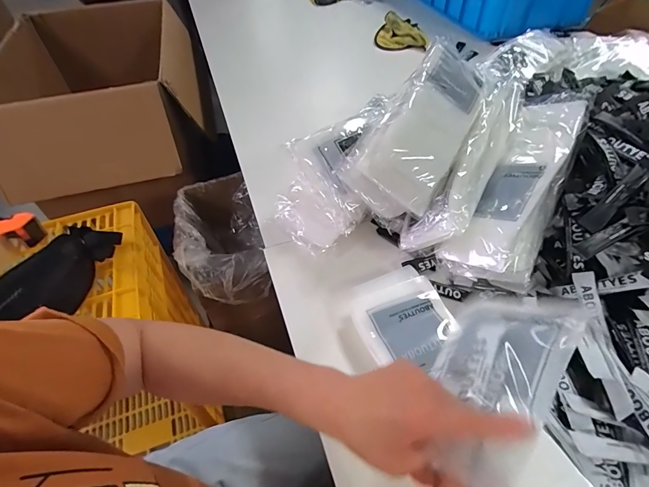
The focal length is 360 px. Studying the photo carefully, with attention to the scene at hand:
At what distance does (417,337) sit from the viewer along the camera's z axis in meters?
0.455

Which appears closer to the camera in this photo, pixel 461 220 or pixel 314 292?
pixel 461 220

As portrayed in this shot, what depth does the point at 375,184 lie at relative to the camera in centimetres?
53.4

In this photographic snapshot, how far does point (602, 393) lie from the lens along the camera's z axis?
0.405m

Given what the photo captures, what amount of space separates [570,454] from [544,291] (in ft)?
0.688

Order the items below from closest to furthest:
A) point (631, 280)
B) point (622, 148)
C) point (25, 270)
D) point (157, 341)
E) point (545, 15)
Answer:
point (157, 341) → point (631, 280) → point (622, 148) → point (25, 270) → point (545, 15)

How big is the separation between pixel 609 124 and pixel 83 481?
735mm

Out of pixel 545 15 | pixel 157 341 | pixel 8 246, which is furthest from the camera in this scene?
pixel 545 15

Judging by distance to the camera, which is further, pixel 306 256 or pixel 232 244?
pixel 232 244

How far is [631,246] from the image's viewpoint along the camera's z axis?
437 millimetres

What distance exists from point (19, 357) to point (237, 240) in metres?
0.776

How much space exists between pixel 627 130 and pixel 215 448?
2.487 feet

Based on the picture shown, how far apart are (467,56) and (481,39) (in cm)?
11.2

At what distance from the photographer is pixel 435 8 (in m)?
1.315

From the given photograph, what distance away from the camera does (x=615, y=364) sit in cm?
41.9

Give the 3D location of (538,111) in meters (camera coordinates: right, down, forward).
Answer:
(0.349, -0.216, 0.589)

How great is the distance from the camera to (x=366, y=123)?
2.038ft

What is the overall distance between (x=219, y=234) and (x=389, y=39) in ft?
2.703

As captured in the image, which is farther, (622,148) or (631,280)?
(622,148)

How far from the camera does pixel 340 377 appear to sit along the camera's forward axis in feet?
1.011

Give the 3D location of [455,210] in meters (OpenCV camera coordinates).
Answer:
(0.176, -0.044, 0.485)

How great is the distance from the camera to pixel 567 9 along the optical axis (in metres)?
1.144

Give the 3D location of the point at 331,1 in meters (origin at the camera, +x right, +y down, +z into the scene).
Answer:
(0.028, -1.001, 1.493)
